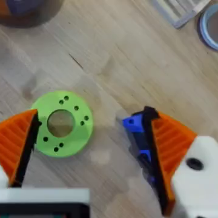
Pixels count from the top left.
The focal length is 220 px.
What is the true 3D distance from the flat green disc at <61, 123> to pixel <123, 40>? A rough figure will do. Spell it out.
sixteen centimetres

How far away from the viewer does pixel <92, 94> sit? A rough figure will do. Spell it out.
thirty-two centimetres

What is the depth value of the flat green disc at <61, 123>? A rough figure will do. Spell it out.
thirty centimetres

How far is pixel <96, 70> from me, looking through this camera? A rough figure will do. Spell it out.
thirty-three centimetres

Pixel <123, 40> or pixel <15, 53>: which one is farther away from the camera?
pixel <123, 40>

What's the z-distance of pixel <144, 88> from the camera? A rough figure will do. Spell it out.
thirty-five centimetres

Give me the depth of pixel <13, 28>. A rough figure will do. Spell it out.
twenty-nine centimetres

Please verify whether the lens is less than 40 centimetres from pixel <86, 22>.
yes

